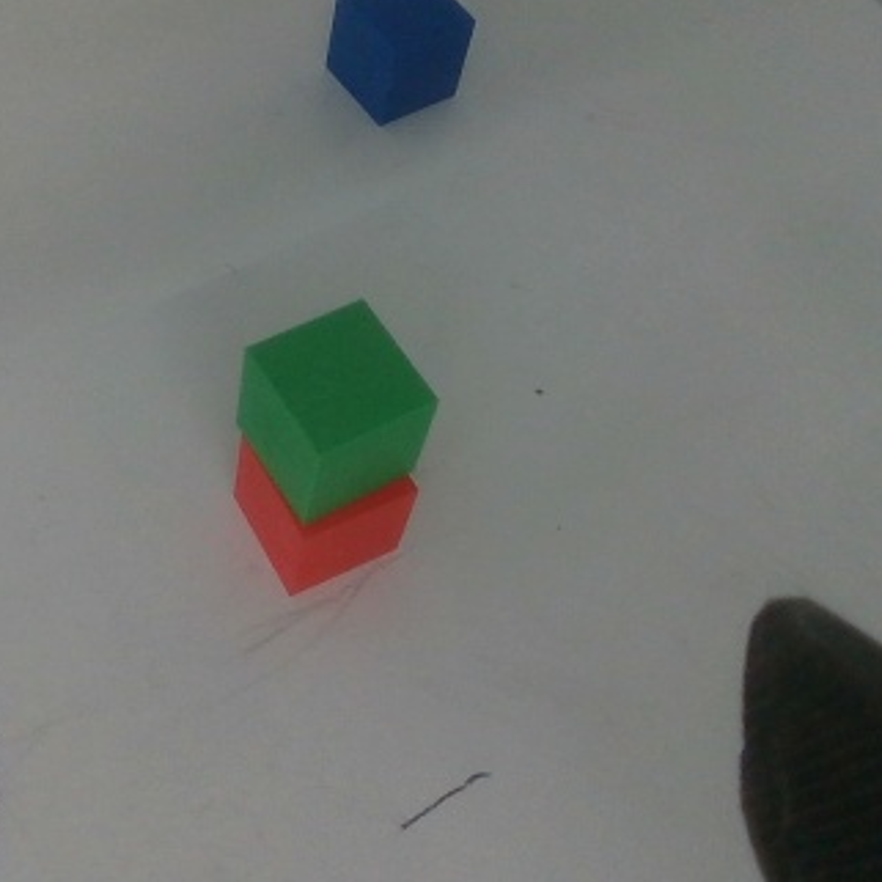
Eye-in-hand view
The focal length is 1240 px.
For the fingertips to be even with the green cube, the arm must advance twelve inches.
